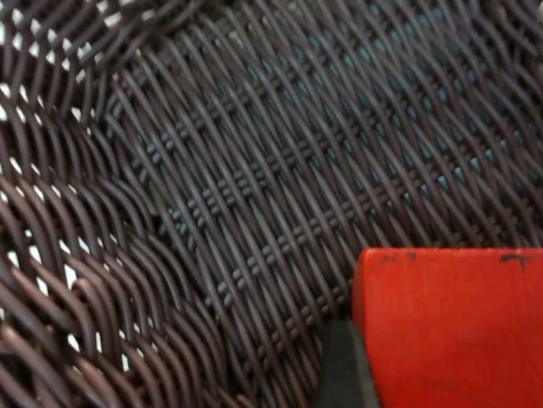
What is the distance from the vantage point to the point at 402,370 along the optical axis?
0.106 metres

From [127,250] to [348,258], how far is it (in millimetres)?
64

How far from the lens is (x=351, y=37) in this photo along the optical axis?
0.165 metres

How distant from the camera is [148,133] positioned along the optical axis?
0.163 m

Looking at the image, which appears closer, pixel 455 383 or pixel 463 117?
pixel 455 383

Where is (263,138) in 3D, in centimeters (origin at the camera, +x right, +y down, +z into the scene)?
(-0.2, -2.5, 16.1)

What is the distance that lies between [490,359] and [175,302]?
0.084 metres

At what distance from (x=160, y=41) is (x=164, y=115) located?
2.4 cm

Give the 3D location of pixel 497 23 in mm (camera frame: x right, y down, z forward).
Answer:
(70, -61, 162)

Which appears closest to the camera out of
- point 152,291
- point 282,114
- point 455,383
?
point 455,383

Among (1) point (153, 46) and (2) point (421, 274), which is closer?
(2) point (421, 274)

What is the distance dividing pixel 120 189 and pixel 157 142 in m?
0.019

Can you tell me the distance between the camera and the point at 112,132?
0.163m

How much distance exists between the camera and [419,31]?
0.164 metres

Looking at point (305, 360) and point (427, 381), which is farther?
point (305, 360)

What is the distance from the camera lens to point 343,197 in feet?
0.519

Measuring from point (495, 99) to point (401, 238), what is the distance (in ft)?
0.172

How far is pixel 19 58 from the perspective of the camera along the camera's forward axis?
142mm

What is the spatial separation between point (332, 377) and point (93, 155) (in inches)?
4.10

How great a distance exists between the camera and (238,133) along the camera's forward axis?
0.162 metres

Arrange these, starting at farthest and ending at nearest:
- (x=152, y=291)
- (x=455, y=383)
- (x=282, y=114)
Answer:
(x=282, y=114) → (x=152, y=291) → (x=455, y=383)

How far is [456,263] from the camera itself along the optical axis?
0.108m

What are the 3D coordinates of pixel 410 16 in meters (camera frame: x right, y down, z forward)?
(0.044, -0.064, 0.165)
